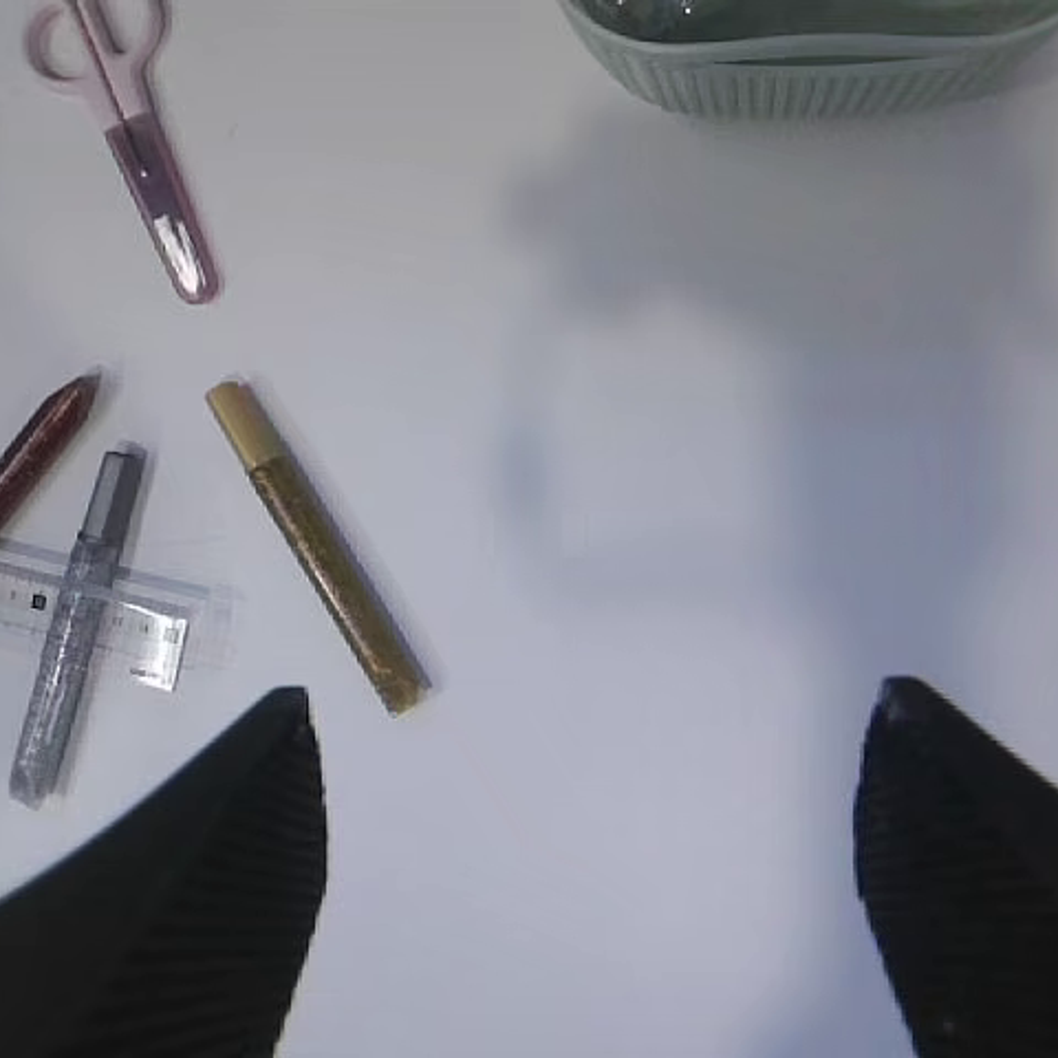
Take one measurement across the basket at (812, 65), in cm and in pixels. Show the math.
Actual size ≈ 11.4 cm
Opposite edges: (598, 60), (1021, 60)
Size in pixels = 1021 - 598 = 423 px
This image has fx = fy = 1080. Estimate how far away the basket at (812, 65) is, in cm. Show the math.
Depth = focal length · actual size / size in pixels = 1080 · 11.4 / 423 = 29.1 cm
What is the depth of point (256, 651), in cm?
38.8
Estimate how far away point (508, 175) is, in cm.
37.5
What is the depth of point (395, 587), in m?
0.38
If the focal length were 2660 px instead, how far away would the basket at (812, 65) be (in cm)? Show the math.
Depth = focal length · actual size / size in pixels = 2660 · 11.4 / 423 = 71.7 cm
